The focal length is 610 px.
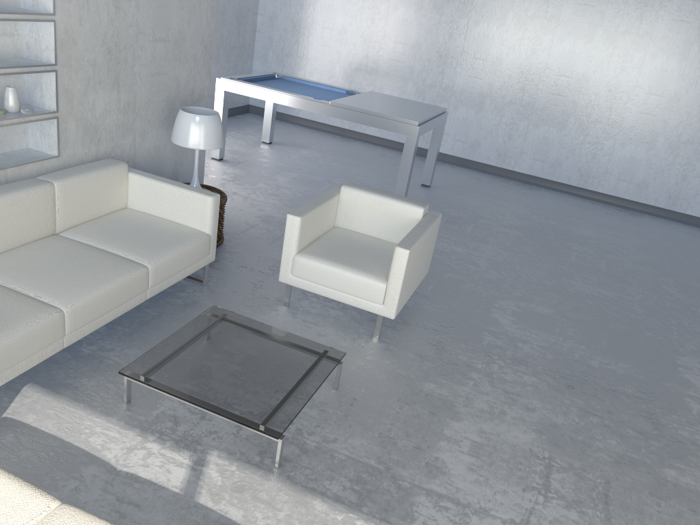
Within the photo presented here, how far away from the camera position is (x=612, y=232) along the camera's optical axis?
6.25m

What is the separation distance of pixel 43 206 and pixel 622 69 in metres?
6.16

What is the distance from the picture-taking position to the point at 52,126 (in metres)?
3.38

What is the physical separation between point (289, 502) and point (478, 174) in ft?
19.3

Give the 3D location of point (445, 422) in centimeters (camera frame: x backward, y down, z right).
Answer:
(-294, 78, 46)

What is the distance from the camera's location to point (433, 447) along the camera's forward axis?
9.07 ft

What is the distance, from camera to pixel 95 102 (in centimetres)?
359

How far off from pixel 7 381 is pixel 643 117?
6.77m

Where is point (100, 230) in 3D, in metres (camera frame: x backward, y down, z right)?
(-3.38, -0.18, -1.39)

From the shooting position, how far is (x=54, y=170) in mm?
3447

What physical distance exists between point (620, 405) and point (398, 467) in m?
1.47

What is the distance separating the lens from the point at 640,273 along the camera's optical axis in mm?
5282

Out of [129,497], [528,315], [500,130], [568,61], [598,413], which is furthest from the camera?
[500,130]

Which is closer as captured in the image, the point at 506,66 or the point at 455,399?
the point at 455,399

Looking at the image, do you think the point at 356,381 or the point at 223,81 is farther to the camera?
the point at 223,81

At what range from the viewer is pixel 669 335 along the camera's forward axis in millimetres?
4239

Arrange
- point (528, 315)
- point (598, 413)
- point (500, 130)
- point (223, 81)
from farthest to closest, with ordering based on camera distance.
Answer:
point (500, 130) > point (223, 81) > point (528, 315) > point (598, 413)

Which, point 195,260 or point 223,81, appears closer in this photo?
point 195,260

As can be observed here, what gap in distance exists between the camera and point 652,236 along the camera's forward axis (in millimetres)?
6347

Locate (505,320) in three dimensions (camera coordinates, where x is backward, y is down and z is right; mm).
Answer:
(-4042, 385, 1037)

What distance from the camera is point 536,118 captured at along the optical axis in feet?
23.8

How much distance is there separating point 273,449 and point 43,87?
91.8 inches

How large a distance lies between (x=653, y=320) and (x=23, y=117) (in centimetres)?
428
